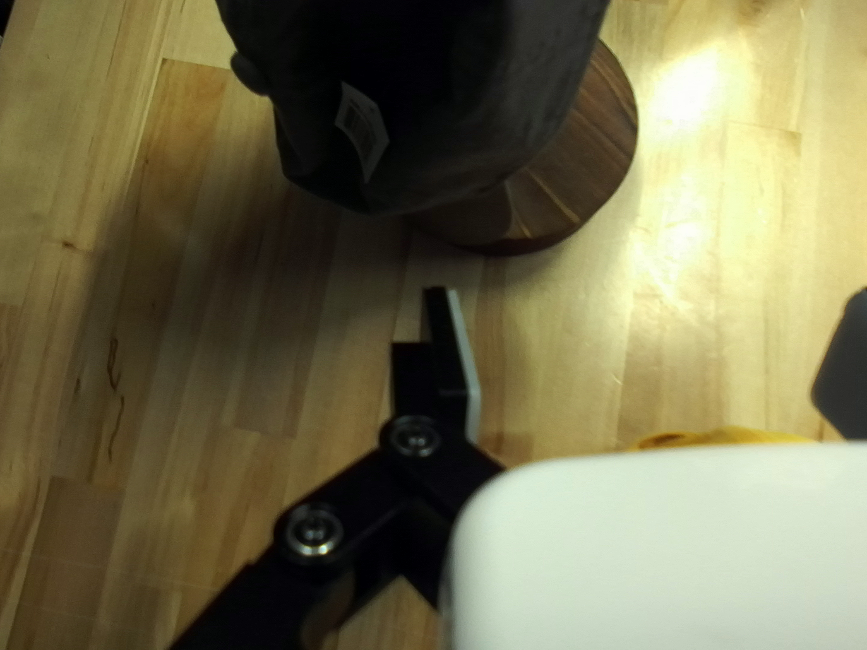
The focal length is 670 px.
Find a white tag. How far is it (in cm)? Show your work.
Location: (360, 122)
Edge pixels: (341, 85), (379, 160)
Span in pixels = √((379 - 341)² + (160 - 85)²) = 84 px
Real span ≈ 3.0 cm
Depth = focal length · real span / span in pixels = 670 · 3.0 / 84 = 23.9 cm
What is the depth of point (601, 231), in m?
0.41
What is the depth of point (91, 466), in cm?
39.5
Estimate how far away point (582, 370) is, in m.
0.40
